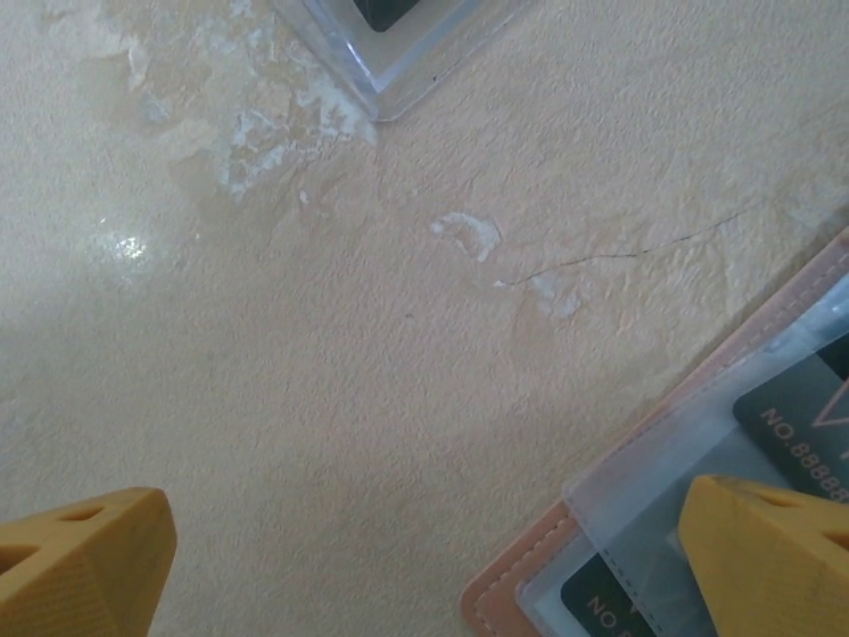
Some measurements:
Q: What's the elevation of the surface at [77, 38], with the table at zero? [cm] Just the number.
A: 0.0
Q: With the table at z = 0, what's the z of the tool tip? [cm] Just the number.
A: 1.5
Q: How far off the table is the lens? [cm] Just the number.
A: 11.0
